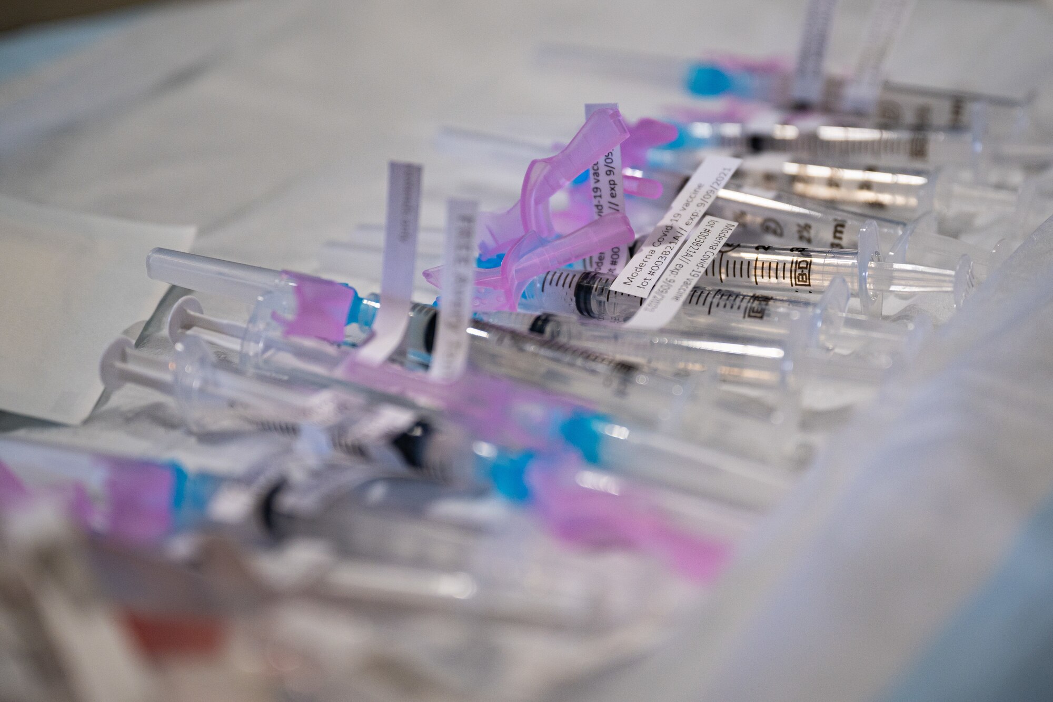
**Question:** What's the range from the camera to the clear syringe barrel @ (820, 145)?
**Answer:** 30.0 centimetres

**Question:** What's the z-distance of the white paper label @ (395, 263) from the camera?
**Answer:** 21.6 centimetres

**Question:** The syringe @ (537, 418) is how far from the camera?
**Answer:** 20.2 centimetres

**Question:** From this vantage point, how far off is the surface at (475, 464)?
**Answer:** 19.8 centimetres

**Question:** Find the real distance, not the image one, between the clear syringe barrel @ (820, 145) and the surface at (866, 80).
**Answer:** 2.9 centimetres

